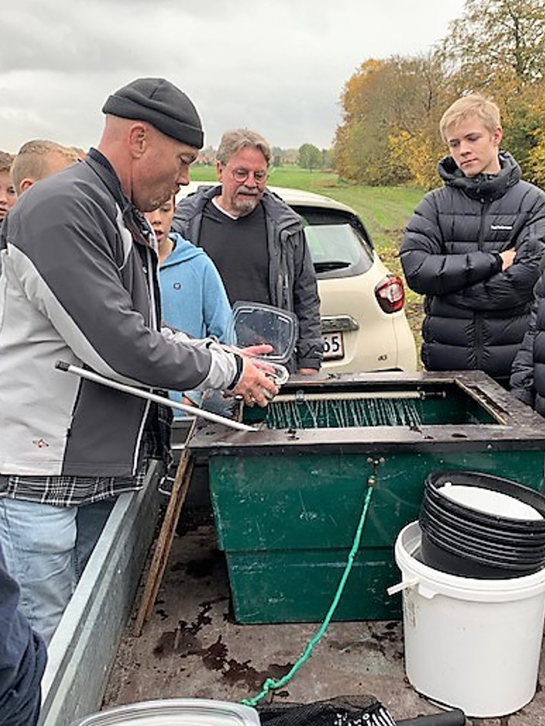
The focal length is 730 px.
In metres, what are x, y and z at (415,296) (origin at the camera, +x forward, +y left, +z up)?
(13.33, -2.61, 1.22)

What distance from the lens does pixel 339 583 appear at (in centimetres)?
210

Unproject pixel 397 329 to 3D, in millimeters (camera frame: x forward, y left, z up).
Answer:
(4575, -784, 212)

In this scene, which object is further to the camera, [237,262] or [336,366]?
[336,366]

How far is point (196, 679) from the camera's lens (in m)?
1.85

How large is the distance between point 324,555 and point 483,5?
28.5 metres

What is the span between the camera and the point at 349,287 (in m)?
4.45

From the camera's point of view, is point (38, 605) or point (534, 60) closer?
point (38, 605)

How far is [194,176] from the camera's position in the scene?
4347 mm

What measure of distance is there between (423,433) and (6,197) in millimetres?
2429

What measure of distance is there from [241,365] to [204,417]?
0.20 m

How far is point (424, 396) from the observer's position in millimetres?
2760

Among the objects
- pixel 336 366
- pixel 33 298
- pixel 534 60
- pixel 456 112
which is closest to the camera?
pixel 33 298

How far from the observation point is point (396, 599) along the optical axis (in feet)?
6.96

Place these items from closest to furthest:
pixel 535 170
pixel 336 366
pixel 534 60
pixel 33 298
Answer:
pixel 33 298
pixel 336 366
pixel 535 170
pixel 534 60

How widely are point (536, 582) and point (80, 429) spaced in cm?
118

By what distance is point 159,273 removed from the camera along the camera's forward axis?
2830 mm

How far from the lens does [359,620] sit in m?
2.11

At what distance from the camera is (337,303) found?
4.40 m

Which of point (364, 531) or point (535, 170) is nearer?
point (364, 531)

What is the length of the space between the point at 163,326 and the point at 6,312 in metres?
0.82

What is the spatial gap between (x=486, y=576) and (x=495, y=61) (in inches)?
1077

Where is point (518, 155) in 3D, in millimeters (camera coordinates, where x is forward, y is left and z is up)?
(21714, -7353, 6205)
